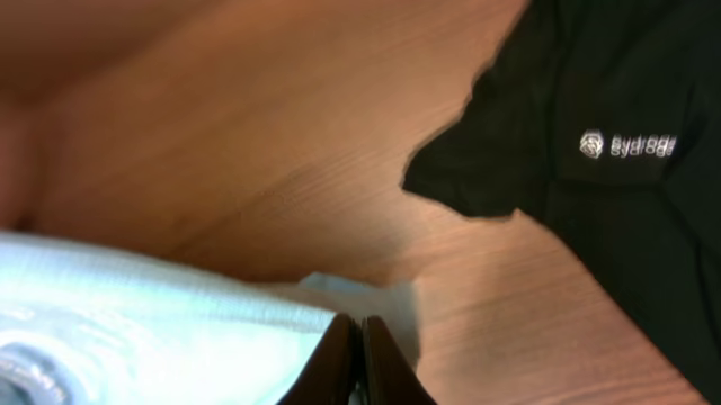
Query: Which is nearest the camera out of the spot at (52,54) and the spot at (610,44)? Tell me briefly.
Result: It's the spot at (610,44).
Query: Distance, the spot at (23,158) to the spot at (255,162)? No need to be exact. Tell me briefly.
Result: Roughly 16 inches in a straight line.
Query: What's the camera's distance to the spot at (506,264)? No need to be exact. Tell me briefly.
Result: Its depth is about 14 inches.
